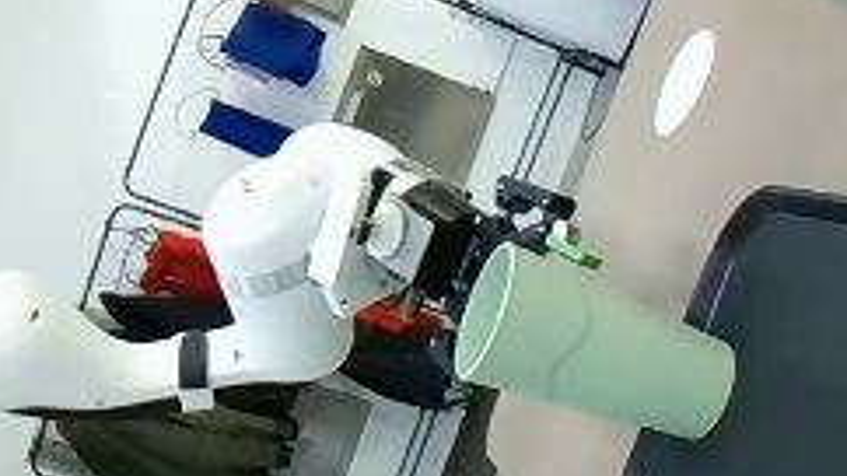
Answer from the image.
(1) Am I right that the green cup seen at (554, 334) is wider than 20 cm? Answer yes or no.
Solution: no
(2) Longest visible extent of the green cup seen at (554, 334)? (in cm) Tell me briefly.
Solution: I make the green cup seen at (554, 334) about 16.7 cm.
